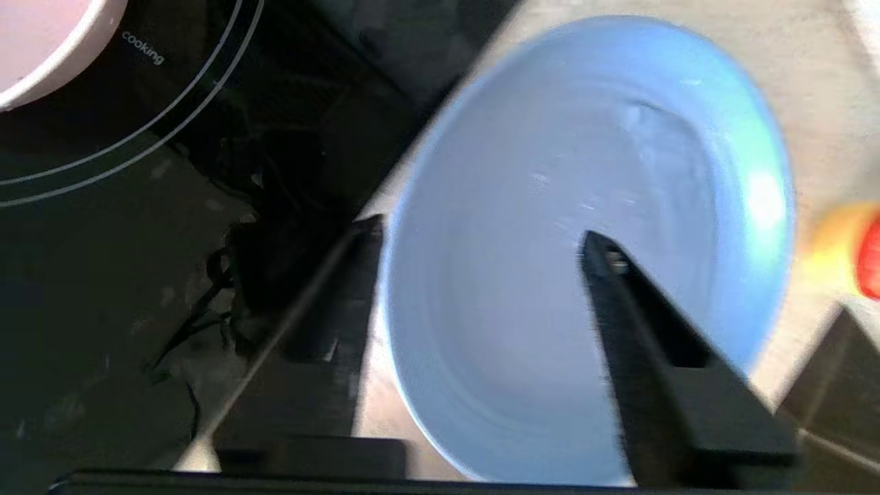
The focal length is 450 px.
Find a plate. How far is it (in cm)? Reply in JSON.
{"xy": [609, 136], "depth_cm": 20.9}
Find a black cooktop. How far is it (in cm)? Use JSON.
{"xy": [196, 163], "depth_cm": 16.4}
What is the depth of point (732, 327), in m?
0.23
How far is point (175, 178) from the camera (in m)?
0.16
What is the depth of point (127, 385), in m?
0.16
